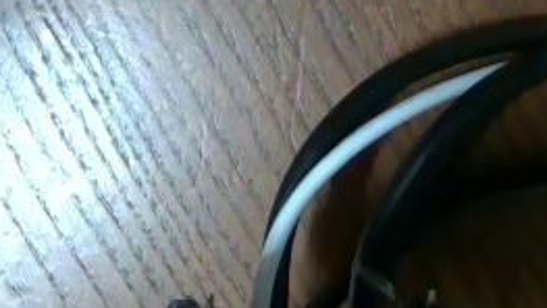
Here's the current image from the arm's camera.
The distance between the lens and the spot at pixel 240,80 is 11.5 cm.
The photo places the spot at pixel 529,290 at a depth of 11.8 cm.
Measured point to point, the spot at pixel 452,163 and the spot at pixel 240,80 are 3.8 cm apart.
The camera depth at the spot at pixel 73,90 is 12.0 cm.
From the lens, the spot at pixel 404,46 is about 11.0 cm away.
From the lens, the spot at pixel 21,113 is about 12.3 cm away.
Measured point to point, the spot at pixel 404,46 and the spot at pixel 529,290 are 4.8 cm apart.
In camera coordinates, the spot at pixel 44,26 has a depth of 11.8 cm.
